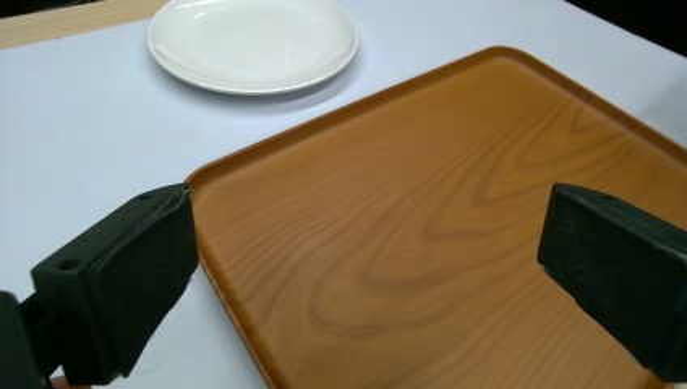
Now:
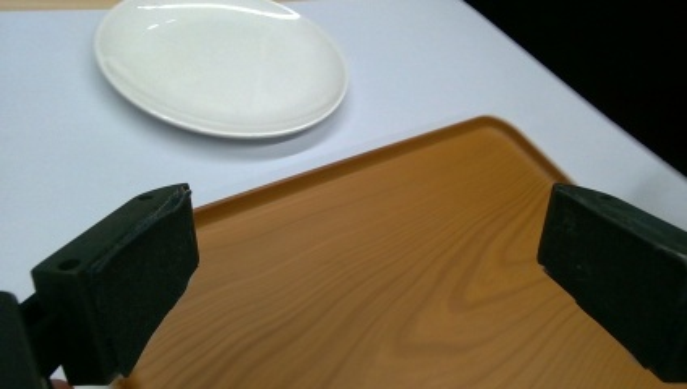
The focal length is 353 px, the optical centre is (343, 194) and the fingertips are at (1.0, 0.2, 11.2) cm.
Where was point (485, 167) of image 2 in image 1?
[498, 91]
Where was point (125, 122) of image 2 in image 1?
[176, 95]
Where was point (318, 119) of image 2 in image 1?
[335, 70]
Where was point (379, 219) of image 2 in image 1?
[401, 142]
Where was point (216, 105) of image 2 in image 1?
[249, 72]
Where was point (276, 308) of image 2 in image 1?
[316, 217]
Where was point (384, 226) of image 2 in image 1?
[406, 147]
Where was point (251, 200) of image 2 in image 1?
[288, 139]
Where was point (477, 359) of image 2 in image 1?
[501, 240]
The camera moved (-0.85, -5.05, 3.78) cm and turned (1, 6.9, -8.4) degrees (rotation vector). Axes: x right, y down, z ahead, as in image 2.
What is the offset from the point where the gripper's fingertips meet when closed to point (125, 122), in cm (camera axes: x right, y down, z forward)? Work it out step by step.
Same point in image 1: (176, 95)
Lens distortion: small
Without the rotation = (176, 95) rotated by (-1, -6.9, 8.4) degrees = (139, 67)
Shift in y = 67 - 122 = -55 px
Pixels from centre = 67 - 194 = -127 px
Depth = (focal length × move down - pixels from centre × move ahead) / shift = (353 × (-5.05) - (-127) × 3.78) / (-55) = (-1782.65 - (-480.06)) / (-55) = -1302.59 / (-55) = 23.7 cm
Right of the camera ≈ -14.8 cm
Down from the camera ≈ -4.9 cm
From the fingertips = (right, down, depth) - fingertips = (-14.8, -4.9, 23.7) - (1.0, 0.2, 11.2) = (-15.8, -5.1, 12.5) cm
Is that point where the fingertips would close? no
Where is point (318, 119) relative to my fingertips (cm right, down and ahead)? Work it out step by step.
Same point in image 1: (335, 70)
Lens distortion: small
Without the rotation = (335, 70) rotated by (-1, -6.9, 8.4) degrees = (310, 73)
Shift in y = 73 - 119 = -46 px
Pixels from centre = 73 - 194 = -121 px
Depth = (focal length × move down - pixels from centre × move ahead) / shift = (353 × (-5.05) - (-121) × 3.78) / (-46) = (-1782.65 - (-457.38)) / (-46) = -1325.27 / (-46) = 28.8 cm
Right of the camera = (x - centre x) × depth / focal length = (318 - 343) × 28.8 / 353 = -2.0 cm
Down from the camera = (y - centre y) × depth / focal length = (119 - 194) × 28.8 / 353 = -6.1 cm
From the fingertips = (right, down, depth) - fingertips = (-2.0, -6.1, 28.8) - (1.0, 0.2, 11.2) = (-3.0, -6.3, 17.6) cm
Is that point where the fingertips would close? no
